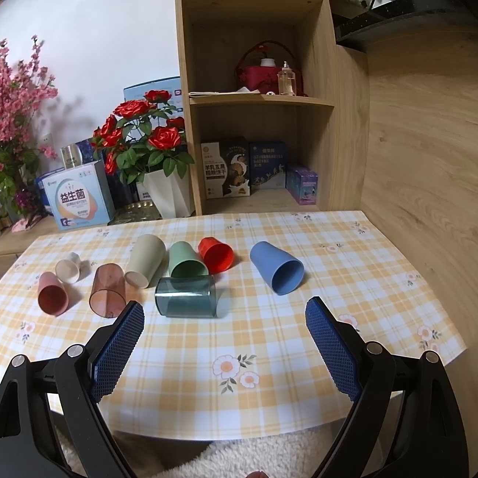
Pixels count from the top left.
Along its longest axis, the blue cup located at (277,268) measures 4.7 inches.
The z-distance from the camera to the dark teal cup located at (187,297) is 13.5 inches.
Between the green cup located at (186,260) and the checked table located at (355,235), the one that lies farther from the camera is the checked table.
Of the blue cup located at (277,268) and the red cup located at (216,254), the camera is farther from the red cup.
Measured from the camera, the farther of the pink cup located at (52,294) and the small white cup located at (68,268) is the small white cup.
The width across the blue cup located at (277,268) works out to 2.5 inches.
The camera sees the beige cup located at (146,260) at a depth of 17.2 inches.
